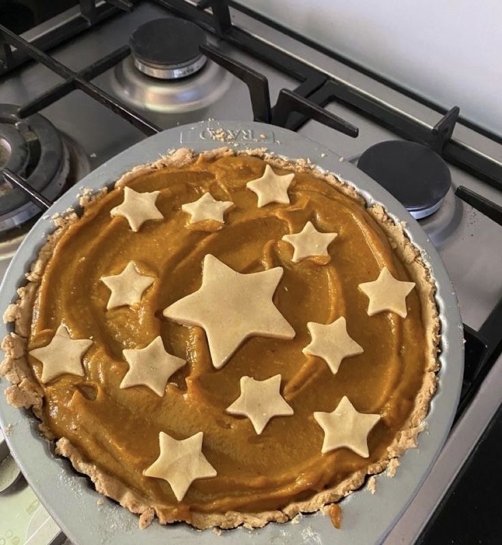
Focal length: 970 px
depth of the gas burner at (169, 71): 0.811 metres.
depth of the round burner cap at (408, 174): 0.742 metres.
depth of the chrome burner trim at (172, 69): 0.810 metres.
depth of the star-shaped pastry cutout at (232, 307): 0.656 metres.
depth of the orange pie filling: 0.649 metres.
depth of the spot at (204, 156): 0.725 metres.
